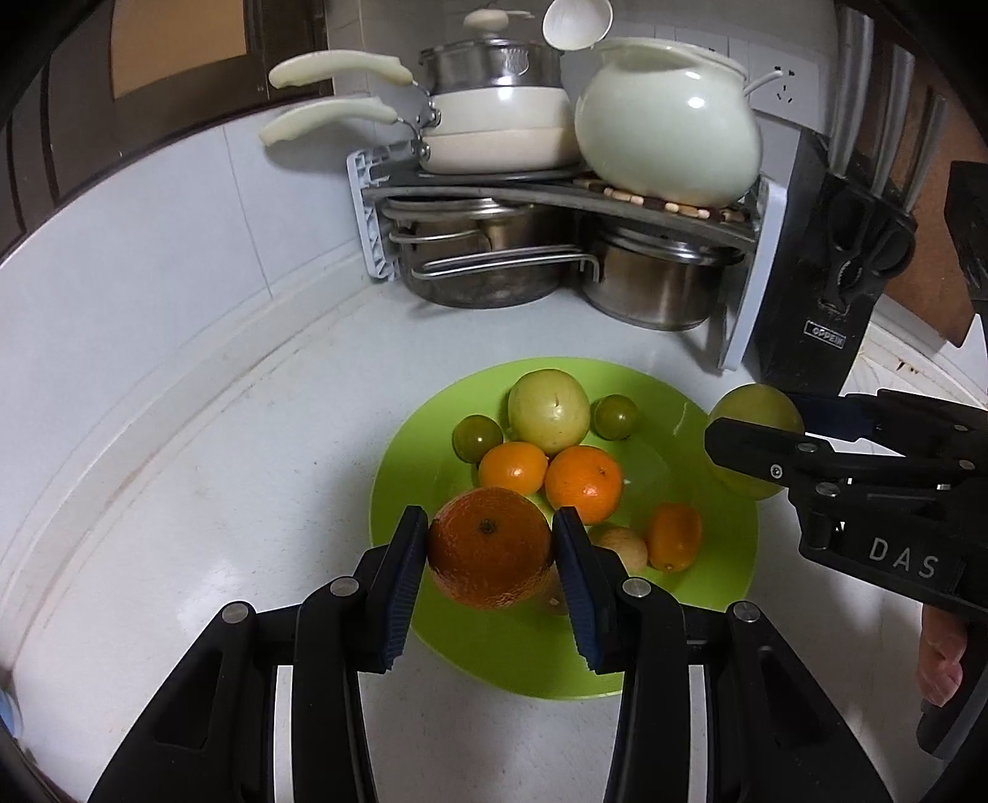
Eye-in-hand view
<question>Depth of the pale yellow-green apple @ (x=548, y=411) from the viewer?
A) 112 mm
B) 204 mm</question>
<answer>B</answer>
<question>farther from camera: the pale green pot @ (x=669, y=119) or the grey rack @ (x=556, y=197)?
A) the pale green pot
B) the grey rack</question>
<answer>B</answer>
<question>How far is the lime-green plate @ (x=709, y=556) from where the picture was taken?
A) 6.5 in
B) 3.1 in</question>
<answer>A</answer>
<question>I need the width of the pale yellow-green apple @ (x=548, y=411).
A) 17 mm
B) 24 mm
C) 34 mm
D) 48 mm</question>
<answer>D</answer>
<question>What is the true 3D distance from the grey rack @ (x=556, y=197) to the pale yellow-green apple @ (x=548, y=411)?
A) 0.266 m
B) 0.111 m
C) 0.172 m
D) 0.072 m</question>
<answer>C</answer>
